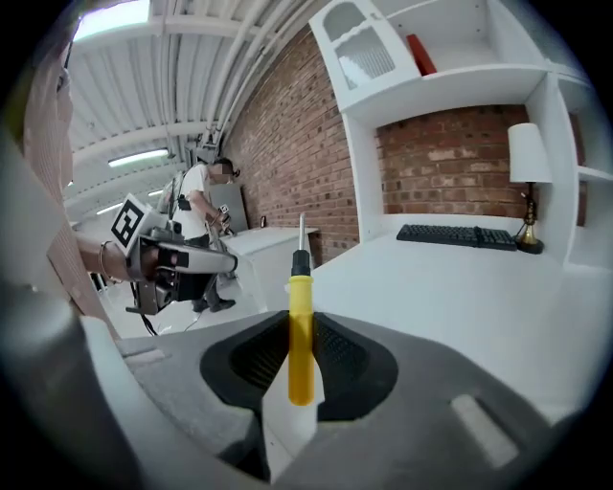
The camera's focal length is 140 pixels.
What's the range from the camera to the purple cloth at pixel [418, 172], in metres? purple cloth not found
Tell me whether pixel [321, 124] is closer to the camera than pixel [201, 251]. nope
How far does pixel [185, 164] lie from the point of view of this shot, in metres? roughly 2.727 metres
